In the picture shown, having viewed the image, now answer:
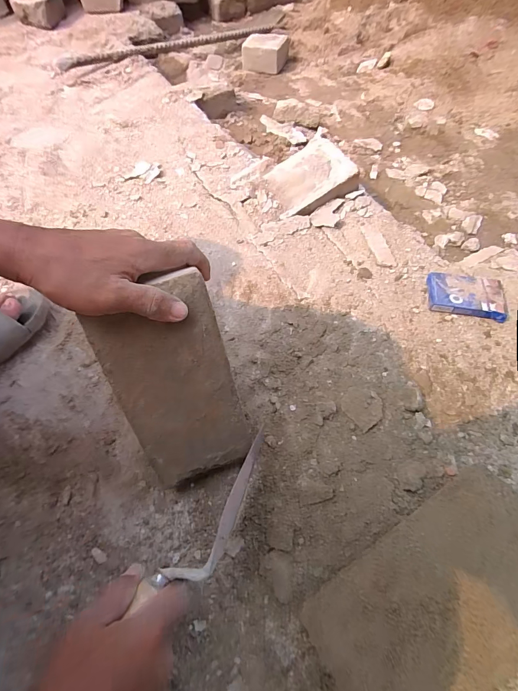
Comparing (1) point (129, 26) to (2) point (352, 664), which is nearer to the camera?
(2) point (352, 664)

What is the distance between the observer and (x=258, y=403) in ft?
1.441

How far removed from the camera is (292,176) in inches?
23.18

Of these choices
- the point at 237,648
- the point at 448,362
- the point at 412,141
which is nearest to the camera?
the point at 237,648

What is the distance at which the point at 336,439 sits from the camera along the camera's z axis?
0.408 meters

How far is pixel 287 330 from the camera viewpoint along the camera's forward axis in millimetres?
477

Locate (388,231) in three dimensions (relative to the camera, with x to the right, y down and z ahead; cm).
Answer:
(20.1, -17.7, 54.8)

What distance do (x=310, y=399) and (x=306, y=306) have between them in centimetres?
13.8

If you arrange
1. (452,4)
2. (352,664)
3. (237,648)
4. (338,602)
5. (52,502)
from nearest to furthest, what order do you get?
(352,664), (338,602), (237,648), (52,502), (452,4)

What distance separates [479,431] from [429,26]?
1.047m

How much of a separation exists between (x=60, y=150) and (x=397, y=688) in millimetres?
903

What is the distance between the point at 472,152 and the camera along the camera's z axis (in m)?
0.727

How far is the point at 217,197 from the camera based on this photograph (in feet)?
1.958

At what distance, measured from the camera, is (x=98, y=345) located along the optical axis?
0.286 m

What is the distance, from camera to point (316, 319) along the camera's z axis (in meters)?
0.484

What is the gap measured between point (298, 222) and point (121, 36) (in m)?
0.852

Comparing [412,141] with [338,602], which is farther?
[412,141]

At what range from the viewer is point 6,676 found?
322 millimetres

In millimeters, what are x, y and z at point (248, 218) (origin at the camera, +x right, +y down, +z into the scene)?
(-16, -208, 575)

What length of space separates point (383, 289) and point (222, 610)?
0.430 meters

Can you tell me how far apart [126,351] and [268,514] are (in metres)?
0.229

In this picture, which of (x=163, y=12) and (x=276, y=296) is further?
(x=163, y=12)

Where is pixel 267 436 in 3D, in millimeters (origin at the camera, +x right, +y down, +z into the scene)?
(10, 108, 416)
